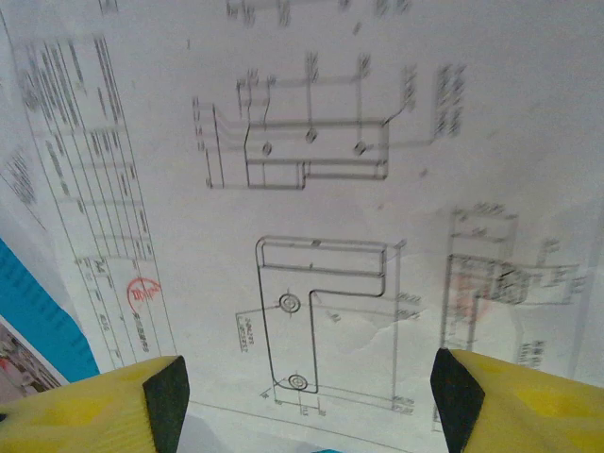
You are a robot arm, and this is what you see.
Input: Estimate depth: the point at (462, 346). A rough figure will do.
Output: 12 centimeters
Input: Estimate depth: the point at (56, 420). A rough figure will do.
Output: 7 centimeters
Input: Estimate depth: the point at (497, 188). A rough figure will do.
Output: 10 centimeters
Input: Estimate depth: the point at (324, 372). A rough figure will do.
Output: 15 centimeters
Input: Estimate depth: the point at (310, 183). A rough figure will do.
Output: 12 centimeters
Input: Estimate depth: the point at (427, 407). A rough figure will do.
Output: 14 centimeters
